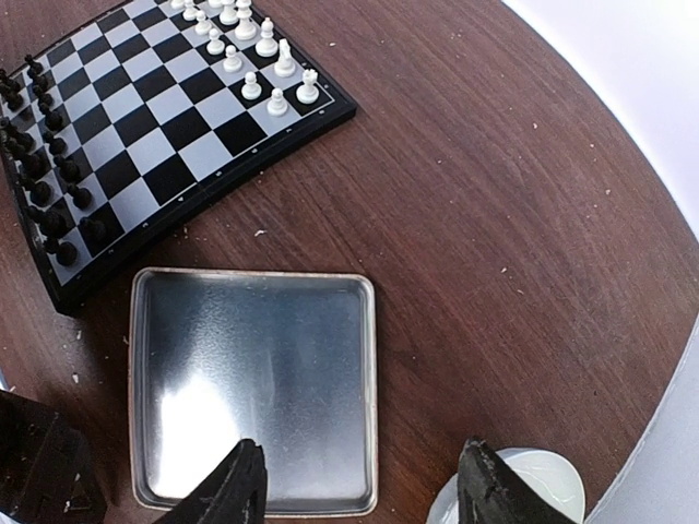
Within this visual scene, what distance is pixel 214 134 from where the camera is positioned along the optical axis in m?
0.258

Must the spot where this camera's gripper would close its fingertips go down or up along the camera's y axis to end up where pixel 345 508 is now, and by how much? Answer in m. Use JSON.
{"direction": "down", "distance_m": 0.117}

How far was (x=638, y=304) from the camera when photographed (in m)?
0.314

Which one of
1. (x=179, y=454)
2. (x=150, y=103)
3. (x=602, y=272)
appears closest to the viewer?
(x=179, y=454)

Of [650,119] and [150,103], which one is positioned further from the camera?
[650,119]

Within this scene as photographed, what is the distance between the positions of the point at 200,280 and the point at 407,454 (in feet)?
0.630

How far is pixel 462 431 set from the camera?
25.0cm

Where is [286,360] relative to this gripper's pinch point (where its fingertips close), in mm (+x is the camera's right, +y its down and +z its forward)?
(-48, 14, 149)

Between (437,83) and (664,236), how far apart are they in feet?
1.109

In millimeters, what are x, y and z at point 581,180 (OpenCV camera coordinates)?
(240, -83, 338)

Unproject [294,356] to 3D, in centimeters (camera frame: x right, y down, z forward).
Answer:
(-4.1, 6.6, 24.3)

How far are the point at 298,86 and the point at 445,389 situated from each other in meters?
0.264

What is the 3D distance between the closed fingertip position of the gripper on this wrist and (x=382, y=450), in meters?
0.166

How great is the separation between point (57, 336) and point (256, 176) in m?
0.200

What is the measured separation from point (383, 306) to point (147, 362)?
6.80 inches

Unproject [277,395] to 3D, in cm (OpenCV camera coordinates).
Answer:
(-5.2, 9.2, 23.4)

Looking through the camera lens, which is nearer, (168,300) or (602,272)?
(168,300)

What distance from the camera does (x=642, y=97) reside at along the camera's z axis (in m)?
0.359

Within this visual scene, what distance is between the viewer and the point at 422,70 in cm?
33.4

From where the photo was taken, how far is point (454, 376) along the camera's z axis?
0.854 ft

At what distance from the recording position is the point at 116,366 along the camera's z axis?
0.217m

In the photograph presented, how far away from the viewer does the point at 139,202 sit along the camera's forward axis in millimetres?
234

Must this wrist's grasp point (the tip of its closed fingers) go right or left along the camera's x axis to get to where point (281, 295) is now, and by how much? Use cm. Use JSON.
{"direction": "left", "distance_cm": 5.2}

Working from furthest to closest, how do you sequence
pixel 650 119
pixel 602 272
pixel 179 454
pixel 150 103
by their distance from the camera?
pixel 650 119 > pixel 602 272 > pixel 150 103 > pixel 179 454

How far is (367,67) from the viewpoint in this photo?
0.322 meters

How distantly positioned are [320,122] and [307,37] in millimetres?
121

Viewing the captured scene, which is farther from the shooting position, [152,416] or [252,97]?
[252,97]
